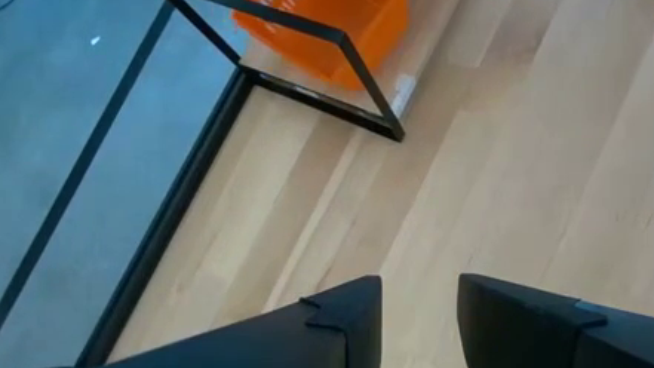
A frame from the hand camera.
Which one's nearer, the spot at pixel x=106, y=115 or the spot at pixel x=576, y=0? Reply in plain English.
In the depth comparison of the spot at pixel x=106, y=115 and the spot at pixel x=576, y=0, the closer one is the spot at pixel x=576, y=0.
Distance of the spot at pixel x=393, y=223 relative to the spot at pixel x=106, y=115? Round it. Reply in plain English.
The direct distance between the spot at pixel x=106, y=115 and the spot at pixel x=393, y=223 works out to 154 cm.
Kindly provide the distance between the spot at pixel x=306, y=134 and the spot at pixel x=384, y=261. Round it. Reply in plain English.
The distance of the spot at pixel x=306, y=134 from the spot at pixel x=384, y=261 is about 18 cm.
